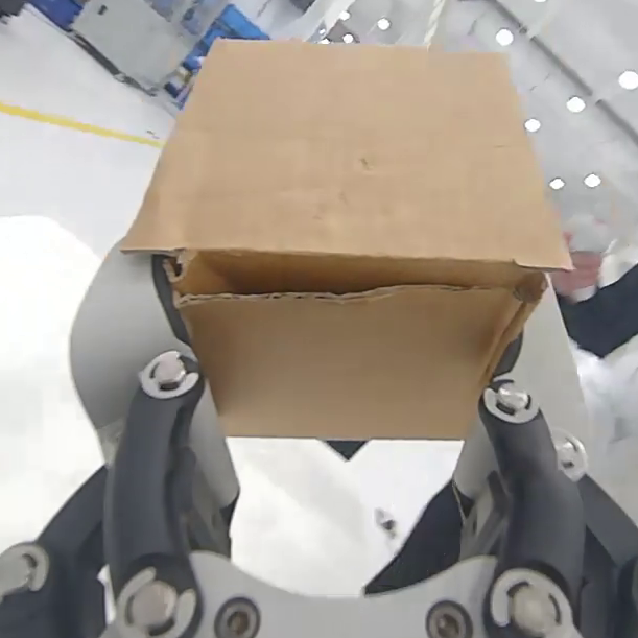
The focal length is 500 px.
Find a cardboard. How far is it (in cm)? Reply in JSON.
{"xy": [353, 210], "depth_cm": 9.8}
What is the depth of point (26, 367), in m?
0.448
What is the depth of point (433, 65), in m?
0.133
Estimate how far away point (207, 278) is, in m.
0.101
